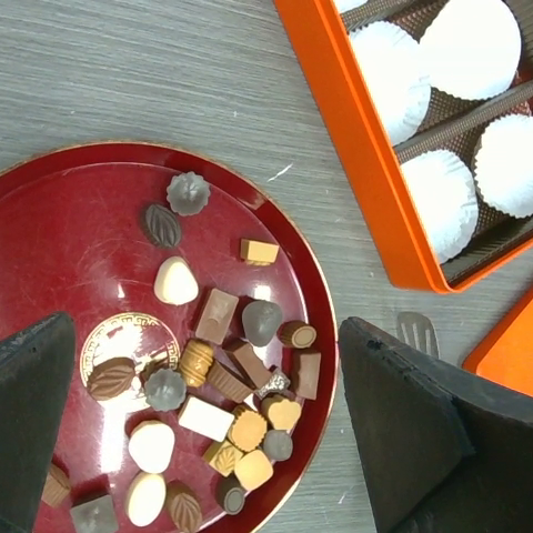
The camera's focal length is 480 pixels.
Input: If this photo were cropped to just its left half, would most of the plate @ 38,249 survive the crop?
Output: yes
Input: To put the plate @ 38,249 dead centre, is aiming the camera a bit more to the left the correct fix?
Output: yes
